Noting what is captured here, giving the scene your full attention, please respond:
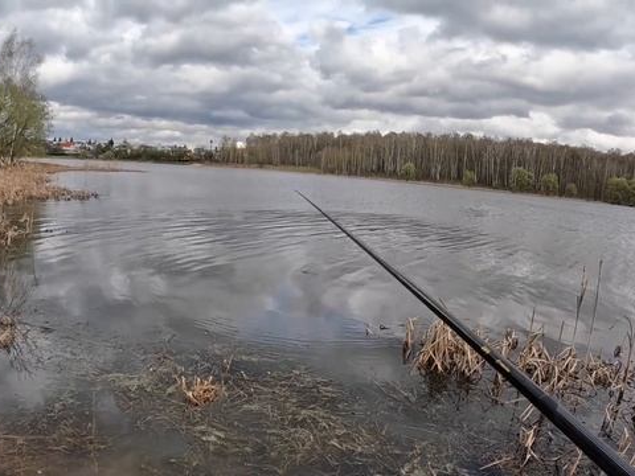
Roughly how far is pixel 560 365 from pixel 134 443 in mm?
6928

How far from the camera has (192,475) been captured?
19.4ft

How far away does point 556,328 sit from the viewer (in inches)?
523

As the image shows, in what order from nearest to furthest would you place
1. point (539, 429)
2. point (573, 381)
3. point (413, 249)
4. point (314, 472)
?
1. point (314, 472)
2. point (539, 429)
3. point (573, 381)
4. point (413, 249)

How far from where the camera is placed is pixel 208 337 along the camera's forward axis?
10177mm

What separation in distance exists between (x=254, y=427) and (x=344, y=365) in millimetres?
2817

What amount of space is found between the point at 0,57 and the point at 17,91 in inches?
235

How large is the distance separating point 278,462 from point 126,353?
12.7 ft

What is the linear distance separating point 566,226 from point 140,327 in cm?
3579

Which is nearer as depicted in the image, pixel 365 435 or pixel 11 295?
pixel 365 435

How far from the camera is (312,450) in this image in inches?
261

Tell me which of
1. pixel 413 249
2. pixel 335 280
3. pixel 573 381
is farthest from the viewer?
pixel 413 249

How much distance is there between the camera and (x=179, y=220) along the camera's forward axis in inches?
1058

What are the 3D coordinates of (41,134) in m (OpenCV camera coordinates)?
(-25.14, -9.46, 50.25)

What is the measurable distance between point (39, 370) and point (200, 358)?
93.9 inches

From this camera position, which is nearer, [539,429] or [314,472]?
[314,472]

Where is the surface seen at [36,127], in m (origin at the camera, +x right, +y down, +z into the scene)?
(-24.46, -9.61, 47.95)

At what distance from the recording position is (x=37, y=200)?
32.3 metres

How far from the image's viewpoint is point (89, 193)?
36.3 meters

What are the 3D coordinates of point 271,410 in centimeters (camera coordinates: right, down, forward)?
(-61, 231, 746)

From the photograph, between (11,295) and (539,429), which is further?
(11,295)

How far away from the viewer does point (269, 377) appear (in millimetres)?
8575

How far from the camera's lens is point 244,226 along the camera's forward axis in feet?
86.1
